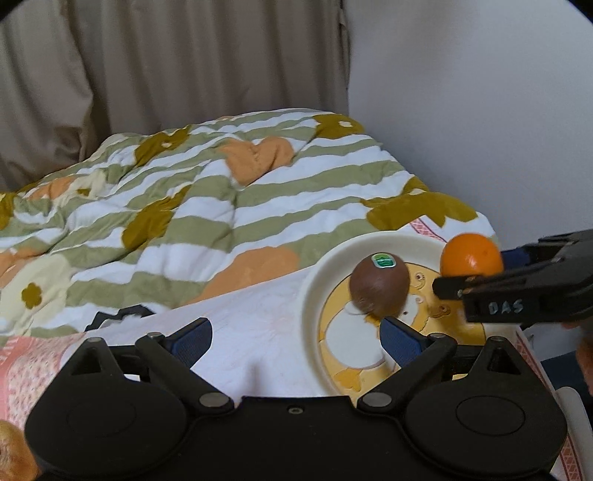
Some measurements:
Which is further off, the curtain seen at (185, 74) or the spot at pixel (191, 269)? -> the curtain seen at (185, 74)
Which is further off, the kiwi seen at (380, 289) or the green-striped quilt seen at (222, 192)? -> the green-striped quilt
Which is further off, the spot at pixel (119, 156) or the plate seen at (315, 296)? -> the spot at pixel (119, 156)
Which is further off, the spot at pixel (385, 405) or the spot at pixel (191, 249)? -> the spot at pixel (191, 249)
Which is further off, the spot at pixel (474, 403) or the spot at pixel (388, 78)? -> the spot at pixel (388, 78)
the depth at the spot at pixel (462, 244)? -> ~18.8 centimetres
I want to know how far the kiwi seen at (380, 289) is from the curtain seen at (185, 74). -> ~119.6 centimetres
